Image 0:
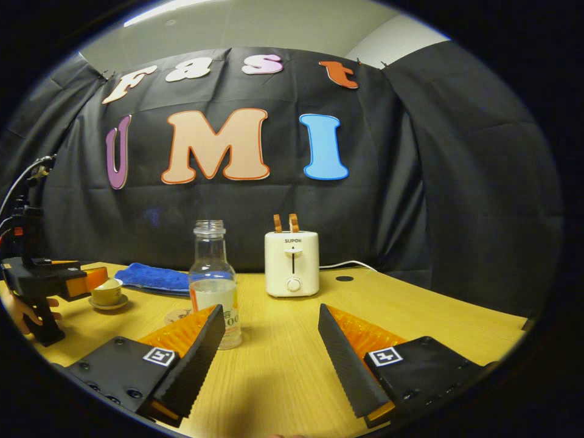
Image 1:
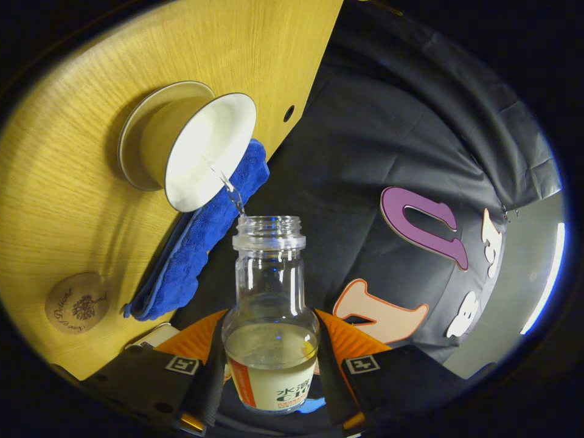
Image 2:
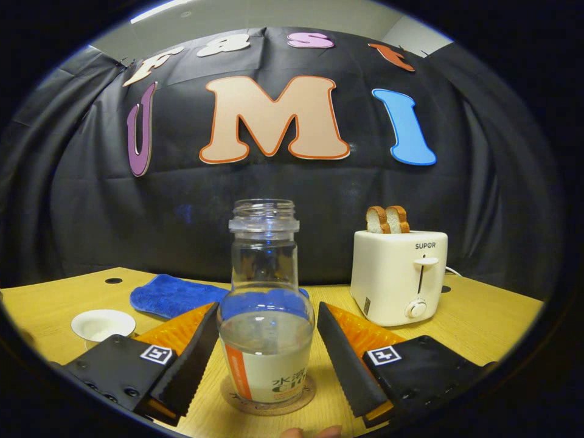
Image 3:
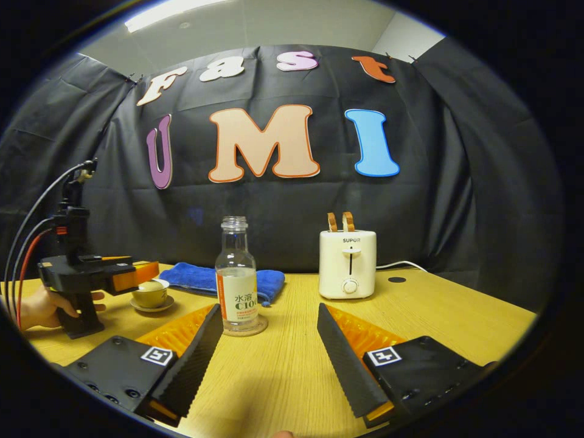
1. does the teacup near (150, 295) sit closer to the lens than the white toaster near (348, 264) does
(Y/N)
Y
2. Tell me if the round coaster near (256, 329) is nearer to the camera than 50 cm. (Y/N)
Y
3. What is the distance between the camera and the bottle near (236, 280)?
around 26.6 cm
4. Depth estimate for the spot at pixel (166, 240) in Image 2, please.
around 48.2 cm
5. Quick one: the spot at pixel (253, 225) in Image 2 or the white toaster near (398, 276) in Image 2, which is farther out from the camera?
the white toaster near (398, 276) in Image 2
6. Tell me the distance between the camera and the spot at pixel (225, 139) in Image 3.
around 62.1 cm
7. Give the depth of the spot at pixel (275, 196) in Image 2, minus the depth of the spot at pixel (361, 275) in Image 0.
-13.1 cm
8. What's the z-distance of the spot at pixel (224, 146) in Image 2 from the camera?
around 44.6 cm
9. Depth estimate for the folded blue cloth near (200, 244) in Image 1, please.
around 27.1 cm
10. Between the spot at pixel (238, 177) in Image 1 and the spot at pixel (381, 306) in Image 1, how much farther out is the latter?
around 17.3 cm
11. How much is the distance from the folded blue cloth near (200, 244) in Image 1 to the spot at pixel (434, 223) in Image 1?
around 63.2 cm
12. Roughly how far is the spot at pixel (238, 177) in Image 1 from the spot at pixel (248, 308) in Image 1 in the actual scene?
around 24.6 cm
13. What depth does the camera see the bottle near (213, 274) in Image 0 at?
around 21.0 cm
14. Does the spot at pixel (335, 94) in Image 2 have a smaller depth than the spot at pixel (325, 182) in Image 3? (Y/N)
Y
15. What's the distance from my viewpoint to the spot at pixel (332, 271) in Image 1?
around 49.9 cm
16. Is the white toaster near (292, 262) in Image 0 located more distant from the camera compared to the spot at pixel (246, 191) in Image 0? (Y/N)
N
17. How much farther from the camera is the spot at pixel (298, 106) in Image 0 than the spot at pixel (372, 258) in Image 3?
27.3 cm
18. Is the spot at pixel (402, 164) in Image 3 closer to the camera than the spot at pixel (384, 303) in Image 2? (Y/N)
N
